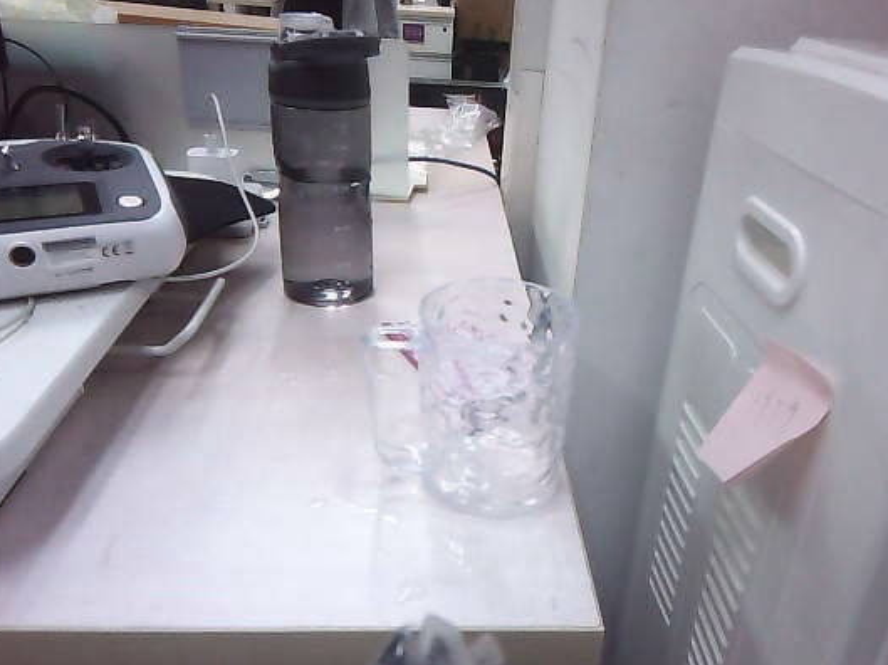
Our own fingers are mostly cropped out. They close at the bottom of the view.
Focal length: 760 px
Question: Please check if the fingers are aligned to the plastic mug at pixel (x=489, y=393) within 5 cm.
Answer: No

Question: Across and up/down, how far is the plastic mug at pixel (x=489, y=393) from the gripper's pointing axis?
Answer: 0.9 cm to the right, 10.6 cm down

